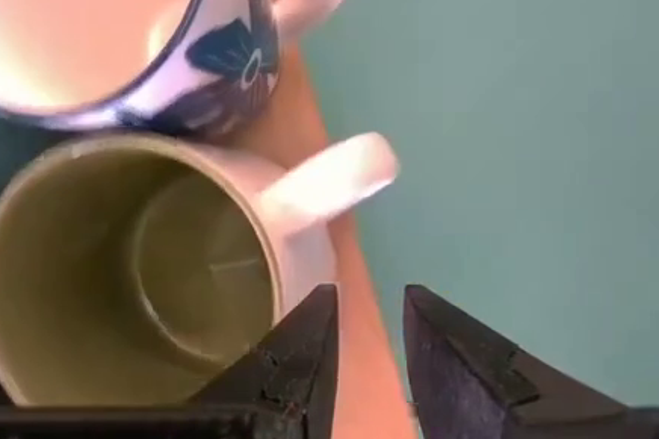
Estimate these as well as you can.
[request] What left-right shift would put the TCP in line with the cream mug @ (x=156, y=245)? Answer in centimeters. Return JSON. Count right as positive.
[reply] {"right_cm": -8.0}
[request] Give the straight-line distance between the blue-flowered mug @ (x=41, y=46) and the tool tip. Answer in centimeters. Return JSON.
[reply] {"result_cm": 10.9}
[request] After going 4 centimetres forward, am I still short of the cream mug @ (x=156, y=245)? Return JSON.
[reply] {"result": true}
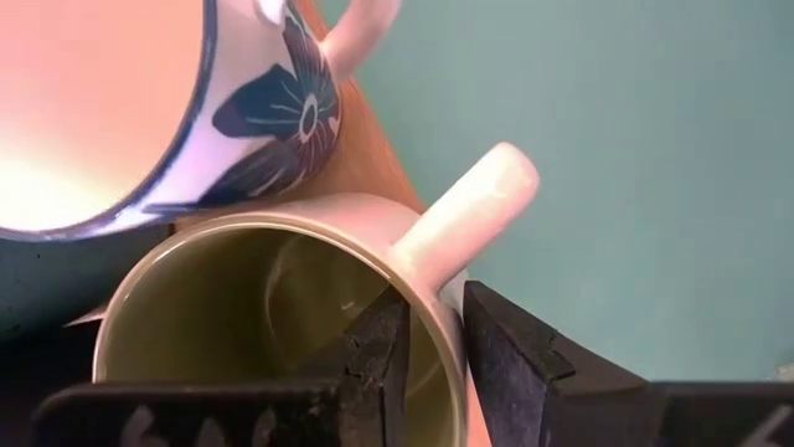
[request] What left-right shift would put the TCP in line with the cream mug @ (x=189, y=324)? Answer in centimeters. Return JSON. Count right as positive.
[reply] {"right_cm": -8.0}
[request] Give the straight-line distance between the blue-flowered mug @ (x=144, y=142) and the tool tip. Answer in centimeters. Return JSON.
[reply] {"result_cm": 7.6}
